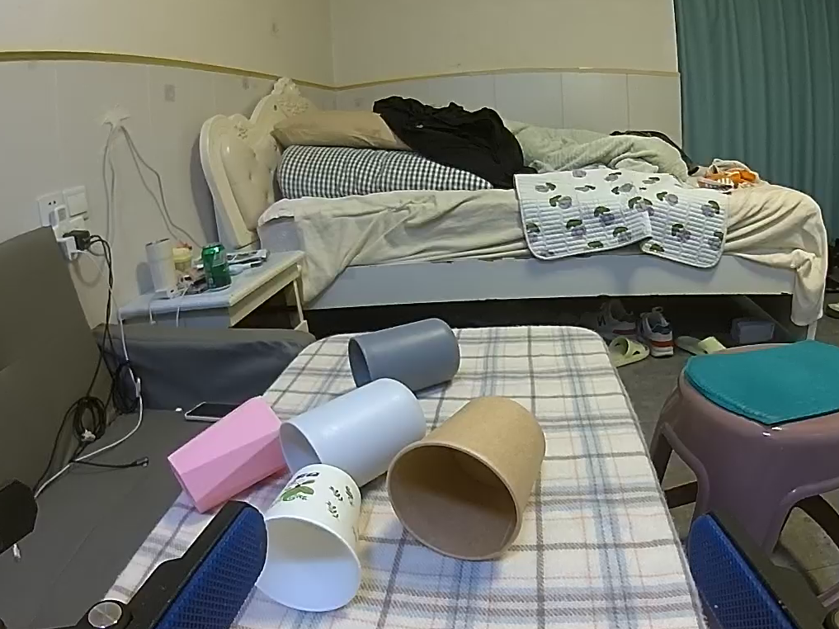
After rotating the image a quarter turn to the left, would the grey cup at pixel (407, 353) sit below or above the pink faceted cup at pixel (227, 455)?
above
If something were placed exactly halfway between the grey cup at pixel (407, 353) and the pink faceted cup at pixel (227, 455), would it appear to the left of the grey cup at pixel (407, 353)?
yes
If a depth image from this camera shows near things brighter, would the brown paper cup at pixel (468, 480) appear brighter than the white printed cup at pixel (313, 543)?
no
